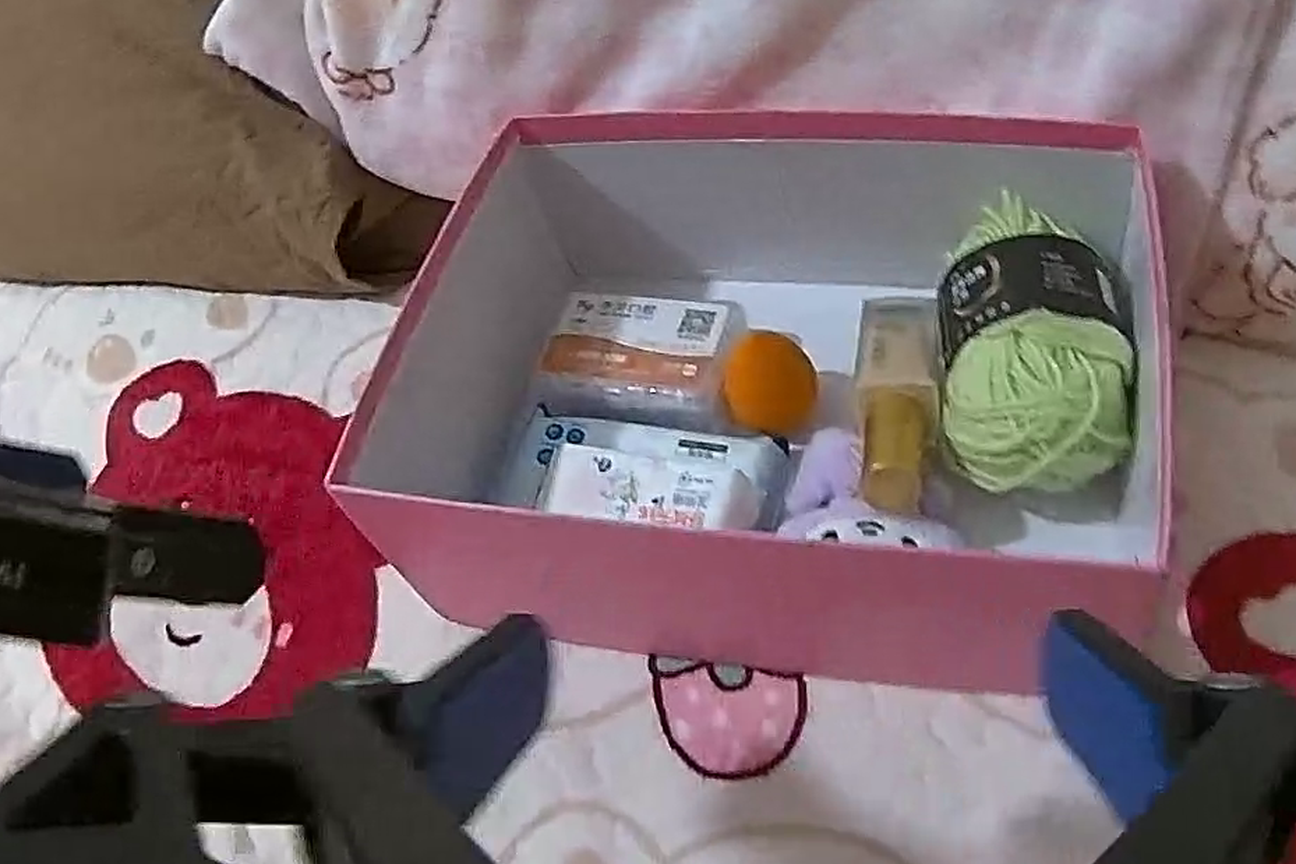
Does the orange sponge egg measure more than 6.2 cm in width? no
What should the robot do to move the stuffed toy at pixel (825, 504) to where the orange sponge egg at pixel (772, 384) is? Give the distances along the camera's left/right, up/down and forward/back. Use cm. left 2.1 cm, up 4.7 cm and forward 3.6 cm
